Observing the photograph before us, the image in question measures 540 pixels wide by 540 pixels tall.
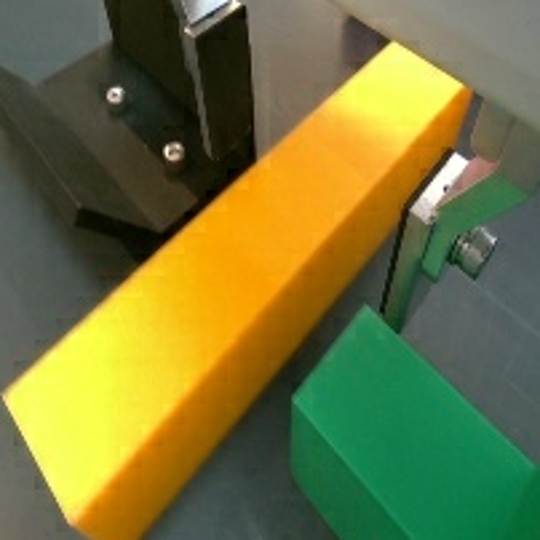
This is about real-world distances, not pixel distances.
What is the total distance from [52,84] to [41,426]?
17.8 cm

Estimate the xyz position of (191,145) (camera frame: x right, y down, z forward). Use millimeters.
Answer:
(-39, -46, 210)

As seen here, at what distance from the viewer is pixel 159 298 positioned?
12.9cm

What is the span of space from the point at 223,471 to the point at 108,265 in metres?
0.088

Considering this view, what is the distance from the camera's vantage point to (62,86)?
0.237 m

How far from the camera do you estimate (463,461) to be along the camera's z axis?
0.305ft

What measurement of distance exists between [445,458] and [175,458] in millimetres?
76

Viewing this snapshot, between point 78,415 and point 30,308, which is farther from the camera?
point 30,308

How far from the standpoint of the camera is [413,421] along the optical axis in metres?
0.098

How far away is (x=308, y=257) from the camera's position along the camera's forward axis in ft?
0.443

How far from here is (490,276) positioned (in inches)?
6.84

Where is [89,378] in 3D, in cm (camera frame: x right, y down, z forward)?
(-5.0, 2.3, 11.7)

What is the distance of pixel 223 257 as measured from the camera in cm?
13.6

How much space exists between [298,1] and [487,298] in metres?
0.202

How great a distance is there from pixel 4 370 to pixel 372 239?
150 mm

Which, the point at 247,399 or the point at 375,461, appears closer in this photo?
the point at 375,461

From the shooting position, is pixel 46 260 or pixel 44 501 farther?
pixel 46 260

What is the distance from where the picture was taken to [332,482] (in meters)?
0.108

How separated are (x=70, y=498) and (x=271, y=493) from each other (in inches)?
2.43

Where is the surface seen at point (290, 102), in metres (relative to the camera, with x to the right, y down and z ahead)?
(0.011, -0.069, 0.235)

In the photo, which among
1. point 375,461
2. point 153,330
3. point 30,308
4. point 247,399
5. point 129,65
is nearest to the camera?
point 375,461

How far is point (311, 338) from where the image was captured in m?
0.163

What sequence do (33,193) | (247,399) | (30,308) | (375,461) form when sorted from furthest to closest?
1. (33,193)
2. (30,308)
3. (247,399)
4. (375,461)
